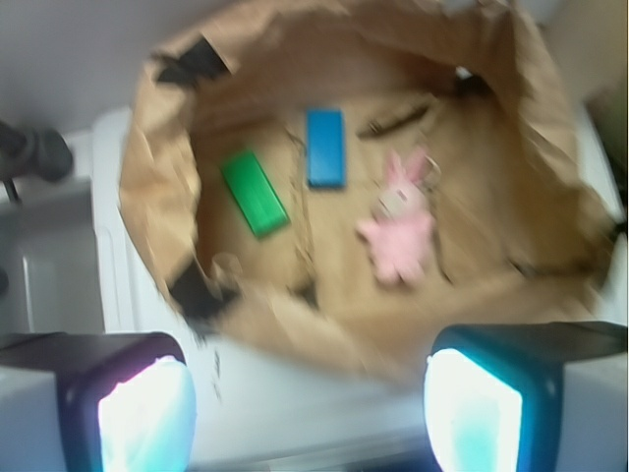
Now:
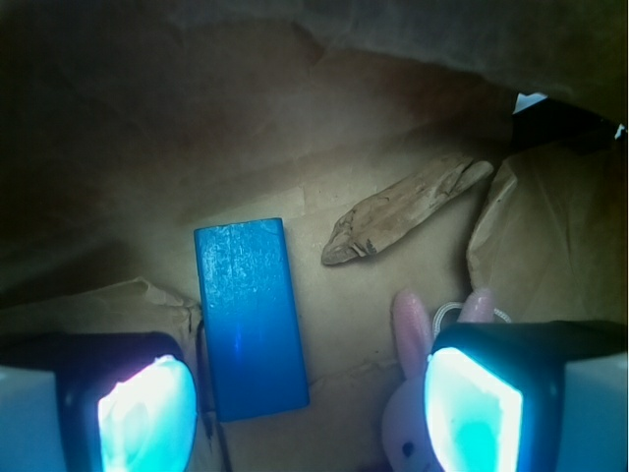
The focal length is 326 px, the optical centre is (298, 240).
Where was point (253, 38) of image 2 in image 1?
[342, 36]
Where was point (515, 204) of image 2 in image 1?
[450, 120]
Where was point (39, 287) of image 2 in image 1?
[236, 127]
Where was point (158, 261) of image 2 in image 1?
[287, 124]
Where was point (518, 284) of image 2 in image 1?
[447, 157]
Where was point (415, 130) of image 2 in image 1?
[406, 82]
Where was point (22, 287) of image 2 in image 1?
[228, 126]
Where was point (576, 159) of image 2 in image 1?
[481, 100]
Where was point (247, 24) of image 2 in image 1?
[341, 31]
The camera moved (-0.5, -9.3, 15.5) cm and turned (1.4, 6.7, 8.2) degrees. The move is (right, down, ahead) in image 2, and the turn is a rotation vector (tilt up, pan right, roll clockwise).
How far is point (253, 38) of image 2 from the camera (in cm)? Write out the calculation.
In image 1: (342, 36)
Lens distortion: too large to triangulate
Estimated depth ≈ 8.1 cm
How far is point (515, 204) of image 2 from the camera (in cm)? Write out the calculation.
In image 1: (450, 120)
Lens distortion: too large to triangulate
Estimated depth ≈ 12.2 cm
